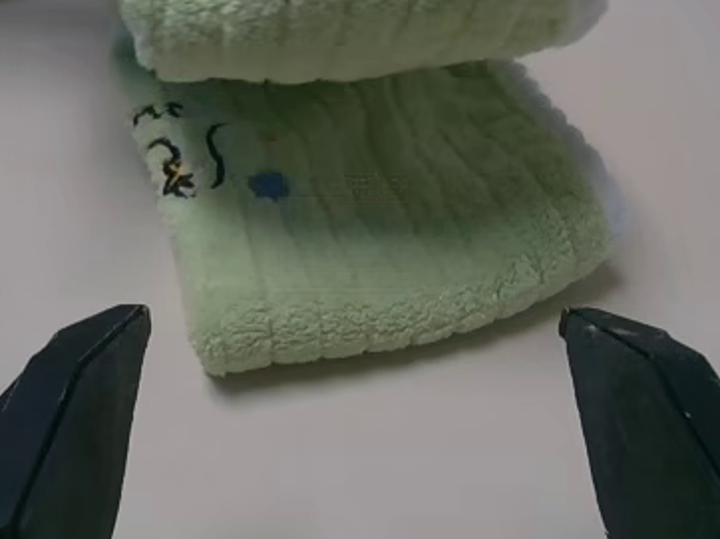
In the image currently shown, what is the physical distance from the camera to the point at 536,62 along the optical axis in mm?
292

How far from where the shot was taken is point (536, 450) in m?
0.183

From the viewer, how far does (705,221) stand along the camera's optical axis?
0.790 ft

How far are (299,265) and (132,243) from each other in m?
0.051

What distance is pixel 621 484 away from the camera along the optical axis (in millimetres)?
104

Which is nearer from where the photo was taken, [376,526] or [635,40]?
[376,526]

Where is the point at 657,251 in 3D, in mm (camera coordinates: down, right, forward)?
(-5, 83, 229)

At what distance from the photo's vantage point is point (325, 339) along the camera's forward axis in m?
0.192

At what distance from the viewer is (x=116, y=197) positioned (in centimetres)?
22.9

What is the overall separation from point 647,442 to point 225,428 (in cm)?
10.6

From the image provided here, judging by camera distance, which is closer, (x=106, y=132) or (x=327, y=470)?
(x=327, y=470)

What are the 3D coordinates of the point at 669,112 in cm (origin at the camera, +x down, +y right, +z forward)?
(-5.3, 10.5, 27.9)

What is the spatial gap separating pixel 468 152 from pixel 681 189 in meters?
0.068

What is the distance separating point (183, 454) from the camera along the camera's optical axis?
0.571 feet

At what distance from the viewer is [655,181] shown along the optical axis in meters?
0.250

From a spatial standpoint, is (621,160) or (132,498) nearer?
(132,498)

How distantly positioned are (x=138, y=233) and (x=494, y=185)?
102 millimetres

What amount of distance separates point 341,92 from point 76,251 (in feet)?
0.313

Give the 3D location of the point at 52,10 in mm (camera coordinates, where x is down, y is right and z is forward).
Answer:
(-103, -122, 299)

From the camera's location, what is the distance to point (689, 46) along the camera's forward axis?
12.21 inches

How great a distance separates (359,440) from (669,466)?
0.314 ft
